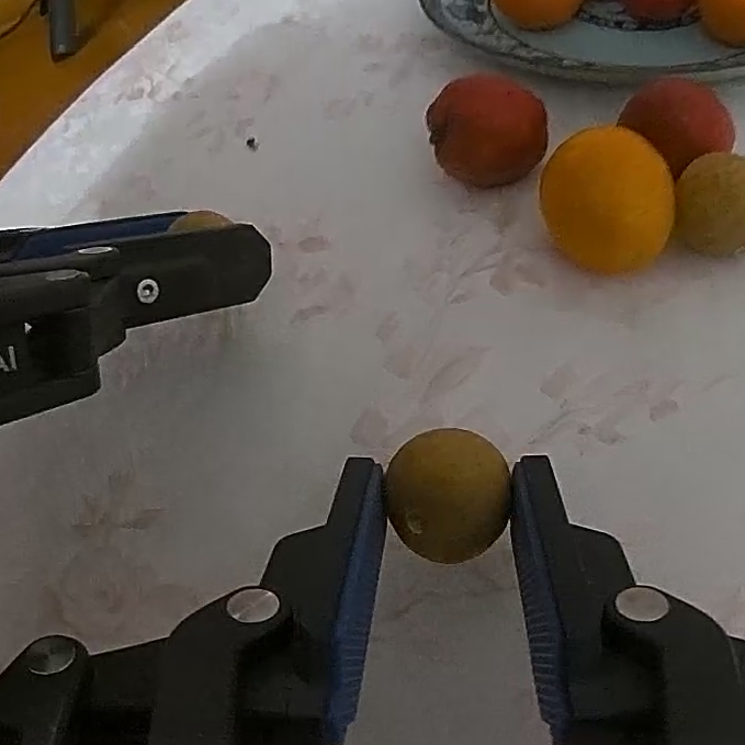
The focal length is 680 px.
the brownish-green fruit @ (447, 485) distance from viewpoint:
4 in
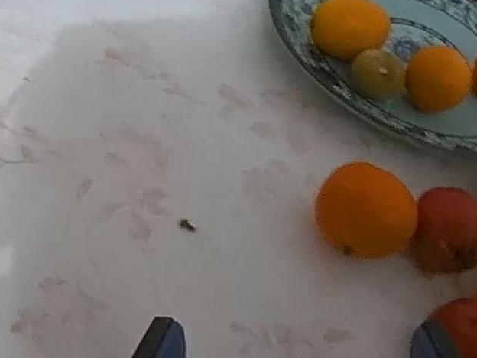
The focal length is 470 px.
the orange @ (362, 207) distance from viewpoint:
6 in
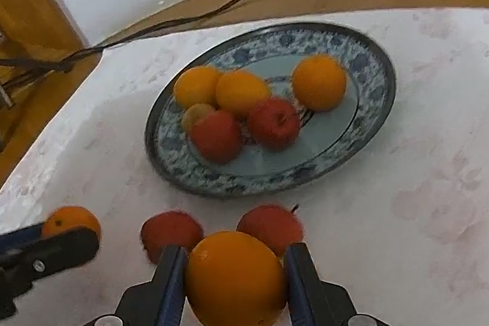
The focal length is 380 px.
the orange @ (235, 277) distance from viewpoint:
4 in
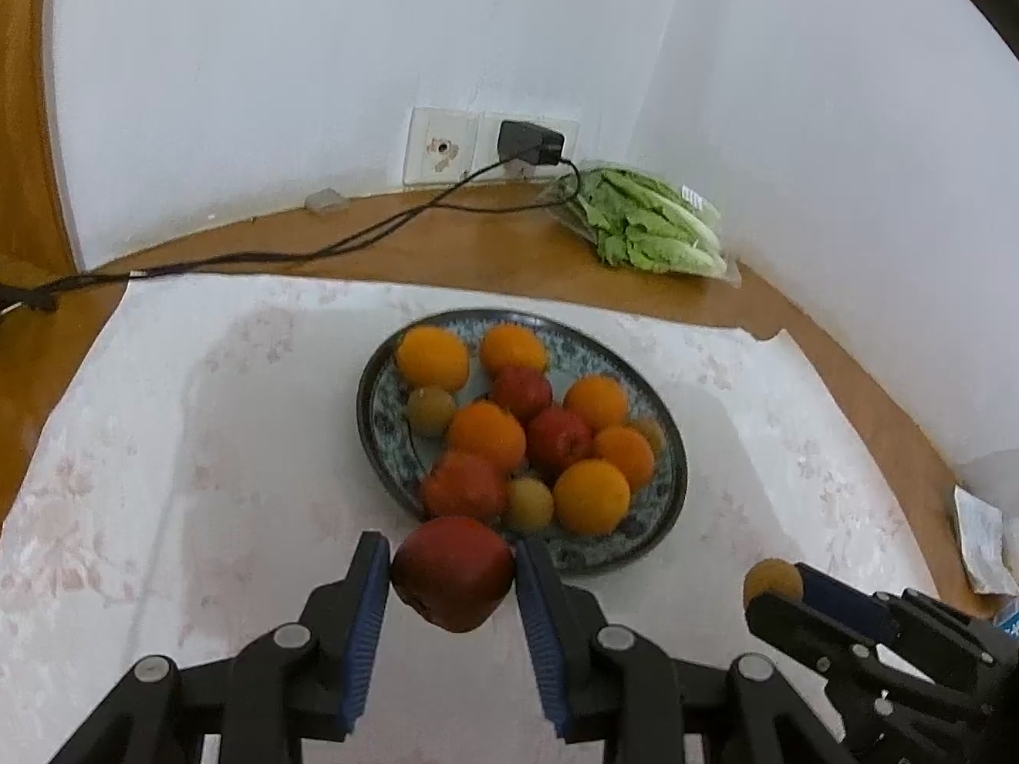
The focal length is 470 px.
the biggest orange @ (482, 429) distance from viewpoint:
8 in
